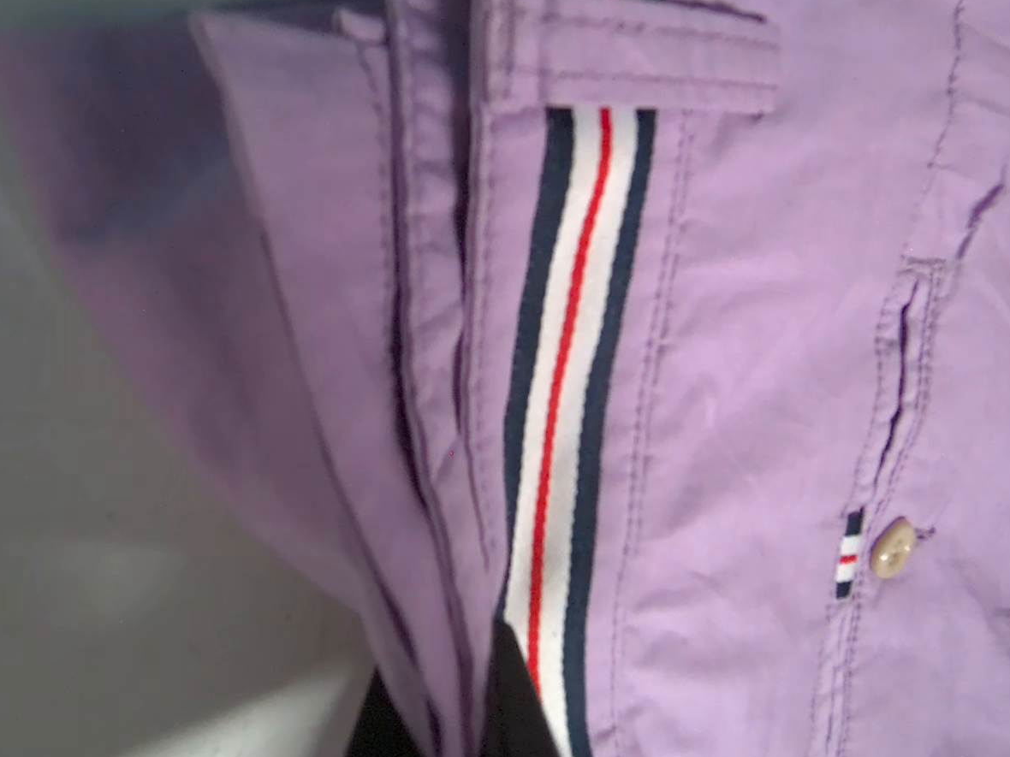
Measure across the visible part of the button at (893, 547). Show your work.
Physical size ≈ 1.5 cm
Opposite edges: (879, 577), (907, 521)
Size in pixels = sqrt((907 - 879)^2 + (577 - 521)^2) = 63 px
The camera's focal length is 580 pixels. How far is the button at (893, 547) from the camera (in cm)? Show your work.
Distance from the camera = focal length * physical size / size in pixels = 580 * 1.5 / 63 = 13.8 cm
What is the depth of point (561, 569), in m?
0.102
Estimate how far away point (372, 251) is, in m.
0.074
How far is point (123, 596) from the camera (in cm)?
8.3
